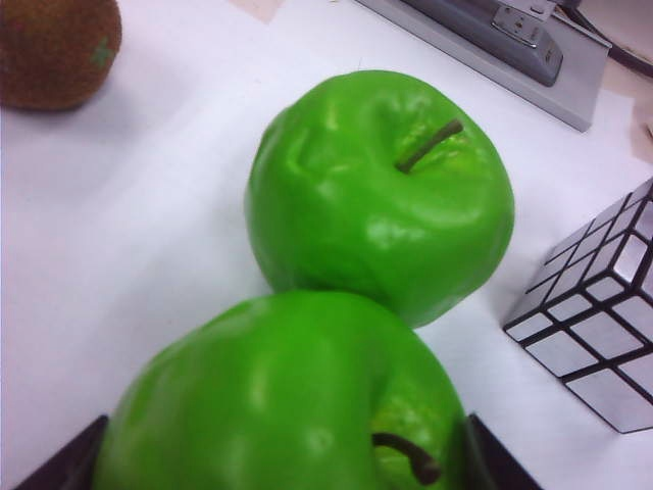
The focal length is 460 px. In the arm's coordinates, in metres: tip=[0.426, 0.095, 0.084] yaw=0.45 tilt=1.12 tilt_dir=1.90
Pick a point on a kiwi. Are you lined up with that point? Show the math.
Kiwi: pixel (59, 45)
Where the gripper would land if it went straight down: (288, 424)
Error right in the image ≈ -0.080 m
Error up in the image ≈ 0.110 m
Image right, in the arm's axes = (cos(yaw), sin(yaw)) = (cos(0.45), sin(0.45)) = (0.900, 0.435)
Image up, in the arm's axes = (-sin(yaw), cos(yaw)) = (-0.435, 0.900)
Move = error right × image right + error up × image up = -0.080 × (0.900, 0.435) + 0.110 × (-0.435, 0.900) = (-0.120, 0.064) m
Goal = tip + move = (0.426, 0.095) + (-0.120, 0.064) = (0.306, 0.159) m
Distance to move = √((-0.120)² + 0.064²) = 0.136 m
Lined up (within 0.02 m)? 0.136 ≥ 0.02, so no
